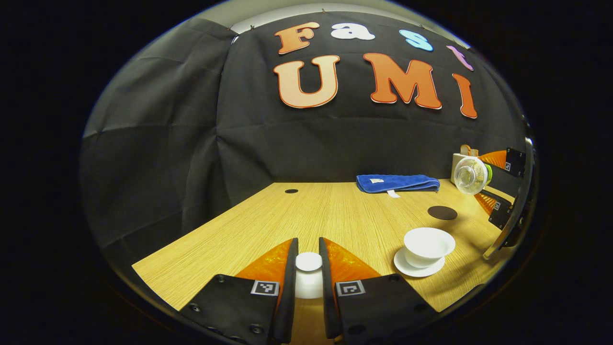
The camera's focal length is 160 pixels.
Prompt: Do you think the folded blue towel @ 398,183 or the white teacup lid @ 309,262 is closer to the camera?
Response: white teacup lid

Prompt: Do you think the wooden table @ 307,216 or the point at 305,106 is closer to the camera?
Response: wooden table @ 307,216

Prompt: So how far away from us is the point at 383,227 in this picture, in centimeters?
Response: 32.6

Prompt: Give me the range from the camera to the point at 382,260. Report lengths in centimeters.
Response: 21.0

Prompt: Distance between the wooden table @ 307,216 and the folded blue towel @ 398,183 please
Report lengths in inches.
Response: 16.8

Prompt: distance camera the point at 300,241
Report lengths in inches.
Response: 11.8

